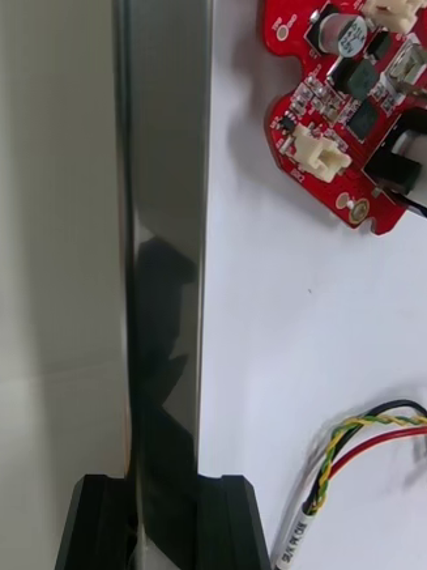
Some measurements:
Question: Which object lies further away from the lens, the spot at pixel (x=95, y=66) or the spot at pixel (x=65, y=340)? Reply in plain English.
Answer: Between the spot at pixel (x=65, y=340) and the spot at pixel (x=95, y=66), the one that lies farther from the camera is the spot at pixel (x=65, y=340).

Question: Say the depth of the spot at pixel (x=101, y=17). Reply in plain English.
Answer: The estimated depth of the spot at pixel (x=101, y=17) from the camera is 87 millimetres.

Question: Estimate how far from the lens the spot at pixel (x=4, y=400) is. Reply in plain English.
Answer: From where the picture was taken, the spot at pixel (x=4, y=400) is about 117 millimetres away.

Question: Estimate how far the spot at pixel (x=33, y=230) lies from the spot at pixel (x=4, y=400) in the physical scene. Reply in plain English.
Answer: The distance from the spot at pixel (x=4, y=400) to the spot at pixel (x=33, y=230) is 42 millimetres.

Question: Looking at this photo, what's the depth of the spot at pixel (x=186, y=58)? Reply in plain English.
Answer: The estimated depth of the spot at pixel (x=186, y=58) from the camera is 66 millimetres.

Question: i need the depth for the spot at pixel (x=33, y=230)
Reply in plain English.
Answer: The camera depth at the spot at pixel (x=33, y=230) is 101 millimetres.

